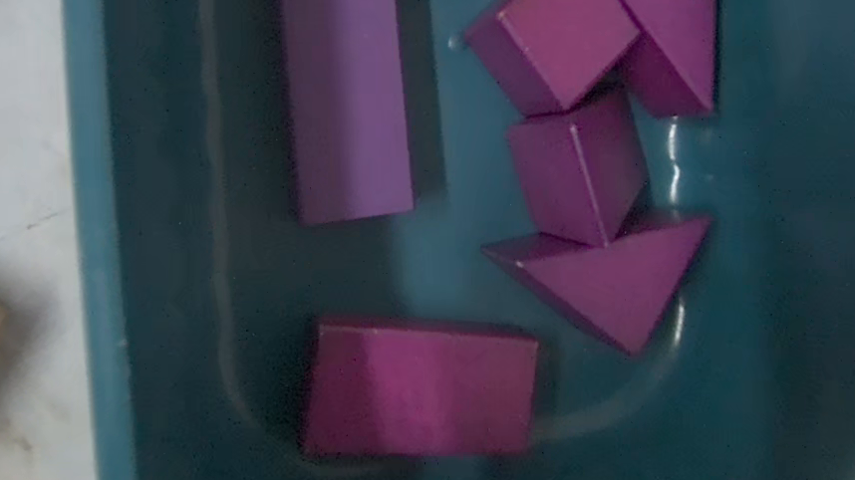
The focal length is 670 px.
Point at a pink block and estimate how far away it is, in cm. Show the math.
Position in the image: (418, 387)
Edge pixels: (310, 386), (532, 391)
Span in pixels = sqrt((532 - 310)^2 + (391 - 386)^2) = 222 px
True span ≈ 5.7 cm
Distance from the camera = focal length * true span / span in pixels = 670 * 5.7 / 222 = 17.2 cm
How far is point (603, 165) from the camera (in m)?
0.17
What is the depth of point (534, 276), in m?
0.16
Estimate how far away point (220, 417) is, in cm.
15.9
